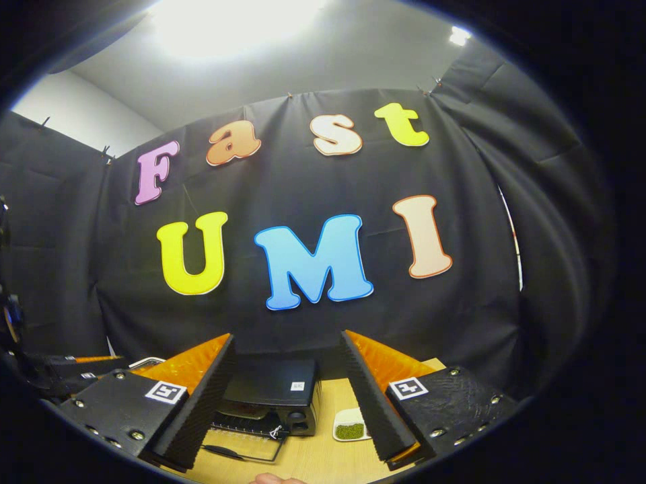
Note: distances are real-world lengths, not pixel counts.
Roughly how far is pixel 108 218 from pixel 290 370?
107.7 centimetres

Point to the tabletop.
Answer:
(315,457)

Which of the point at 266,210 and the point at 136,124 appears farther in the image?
the point at 136,124

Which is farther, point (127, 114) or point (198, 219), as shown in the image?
point (127, 114)

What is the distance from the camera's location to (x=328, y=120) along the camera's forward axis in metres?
0.737

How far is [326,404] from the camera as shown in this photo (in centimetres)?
47.6

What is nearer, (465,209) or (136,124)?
(465,209)

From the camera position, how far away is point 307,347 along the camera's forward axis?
2.066ft

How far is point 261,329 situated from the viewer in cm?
63.0

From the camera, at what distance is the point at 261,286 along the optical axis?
0.644 metres

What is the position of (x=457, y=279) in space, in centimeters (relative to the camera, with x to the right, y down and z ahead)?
(48.4, 14.1, 64.8)

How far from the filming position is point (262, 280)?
646 millimetres

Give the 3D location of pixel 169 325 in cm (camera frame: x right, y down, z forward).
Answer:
(-56.3, 36.5, 60.1)

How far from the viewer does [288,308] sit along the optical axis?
64.2 cm

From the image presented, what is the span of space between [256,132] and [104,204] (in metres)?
0.853

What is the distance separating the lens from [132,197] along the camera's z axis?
0.658m

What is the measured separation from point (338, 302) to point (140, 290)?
771mm

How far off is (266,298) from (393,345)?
0.474 m
